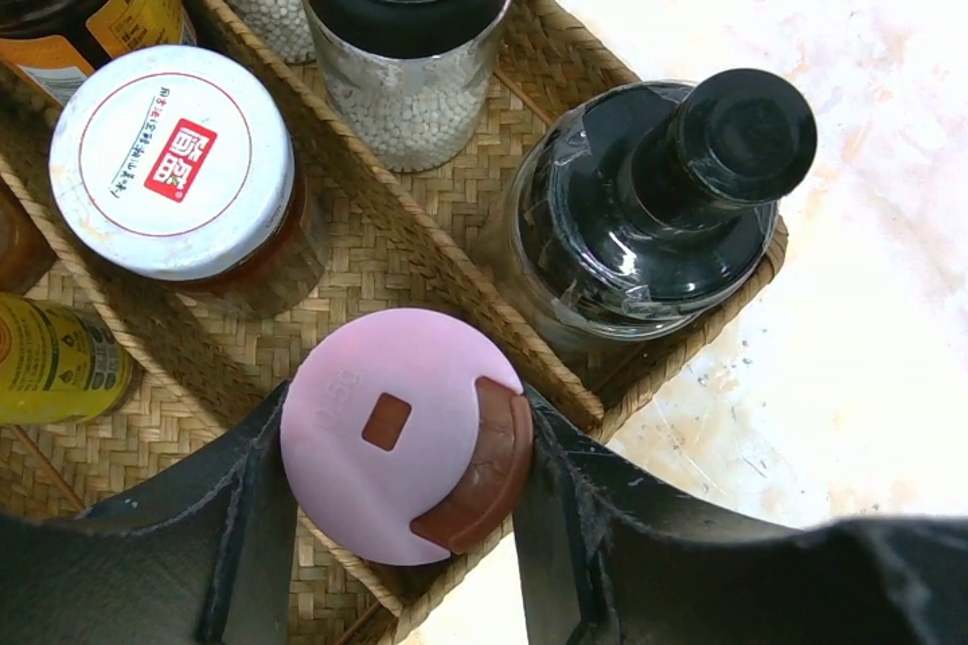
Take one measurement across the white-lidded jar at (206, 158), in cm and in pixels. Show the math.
Real span ≈ 5.9 cm
Edges: (155, 278), (244, 71)
Span in pixels = √((244 - 155)² + (278 - 71)²) = 225 px
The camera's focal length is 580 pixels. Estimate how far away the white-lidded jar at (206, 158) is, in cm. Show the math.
Distance = focal length · real span / span in pixels = 580 · 5.9 / 225 = 15.2 cm
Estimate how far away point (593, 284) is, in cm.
13.4
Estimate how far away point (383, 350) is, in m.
0.124
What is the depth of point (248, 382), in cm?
23.4
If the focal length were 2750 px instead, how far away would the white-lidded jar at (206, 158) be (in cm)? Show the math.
Distance = focal length · real span / span in pixels = 2750 · 5.9 / 225 = 72.1 cm
